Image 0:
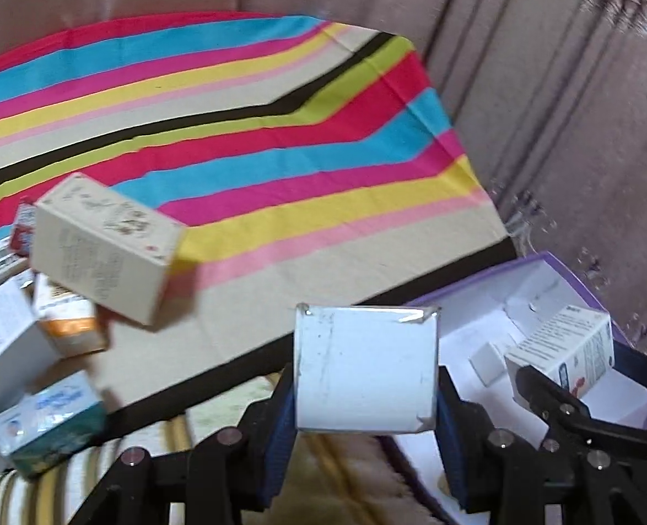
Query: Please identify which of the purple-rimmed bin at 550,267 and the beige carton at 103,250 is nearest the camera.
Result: The beige carton
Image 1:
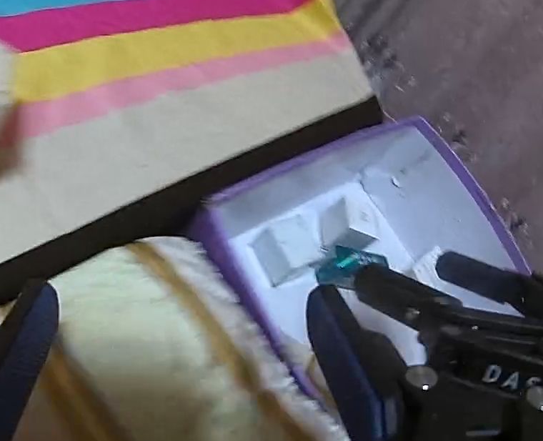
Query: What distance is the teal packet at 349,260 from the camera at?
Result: 39.7 cm
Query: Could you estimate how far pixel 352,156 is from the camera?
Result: 39.9 cm
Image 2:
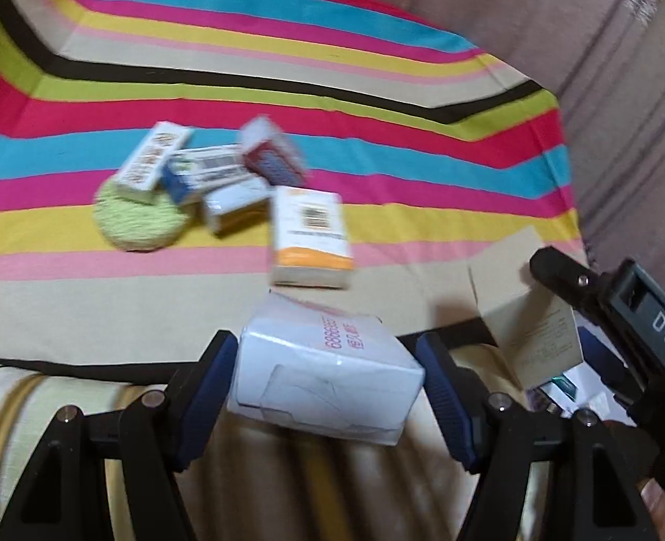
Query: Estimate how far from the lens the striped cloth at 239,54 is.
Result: 39.9 cm
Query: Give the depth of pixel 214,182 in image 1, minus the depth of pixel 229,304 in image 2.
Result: 6.8 cm
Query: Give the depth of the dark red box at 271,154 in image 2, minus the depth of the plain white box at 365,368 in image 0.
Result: 12.7 cm
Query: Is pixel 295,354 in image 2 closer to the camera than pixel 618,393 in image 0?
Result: Yes
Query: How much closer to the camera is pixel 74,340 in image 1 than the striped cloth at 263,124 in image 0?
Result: 30.5 cm
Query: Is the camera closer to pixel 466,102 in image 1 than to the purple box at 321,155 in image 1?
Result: No
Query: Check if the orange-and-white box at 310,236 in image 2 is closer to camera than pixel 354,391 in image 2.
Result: No
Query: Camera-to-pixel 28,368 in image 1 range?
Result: 8.4 cm
